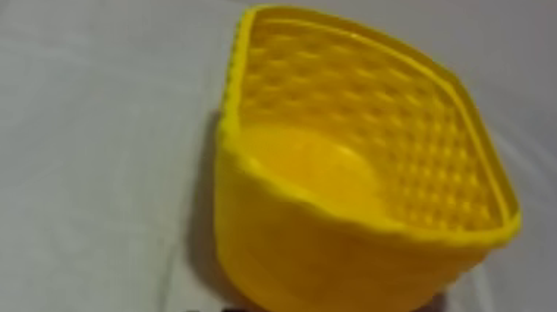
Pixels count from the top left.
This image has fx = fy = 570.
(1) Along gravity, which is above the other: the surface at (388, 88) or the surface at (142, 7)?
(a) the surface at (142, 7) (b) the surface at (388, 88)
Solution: b
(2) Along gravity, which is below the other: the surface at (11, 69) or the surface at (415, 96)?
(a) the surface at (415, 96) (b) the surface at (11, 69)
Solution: b
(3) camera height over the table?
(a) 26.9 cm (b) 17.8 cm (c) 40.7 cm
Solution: a
